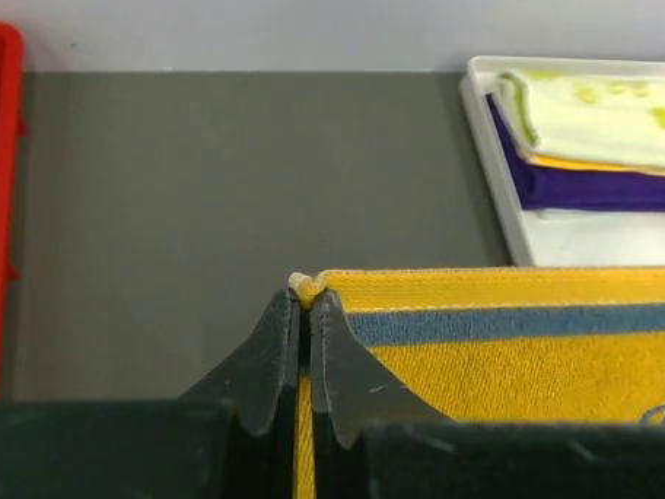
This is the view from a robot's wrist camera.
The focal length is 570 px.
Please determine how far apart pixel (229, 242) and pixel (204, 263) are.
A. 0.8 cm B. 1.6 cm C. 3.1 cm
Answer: C
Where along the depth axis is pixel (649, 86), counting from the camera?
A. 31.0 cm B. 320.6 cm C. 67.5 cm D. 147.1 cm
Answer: C
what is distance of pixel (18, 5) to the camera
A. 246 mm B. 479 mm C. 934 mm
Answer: B
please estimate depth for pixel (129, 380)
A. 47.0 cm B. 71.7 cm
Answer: A
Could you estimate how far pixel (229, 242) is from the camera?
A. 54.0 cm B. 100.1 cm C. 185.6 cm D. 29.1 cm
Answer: A
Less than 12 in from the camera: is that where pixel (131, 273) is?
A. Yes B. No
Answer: B
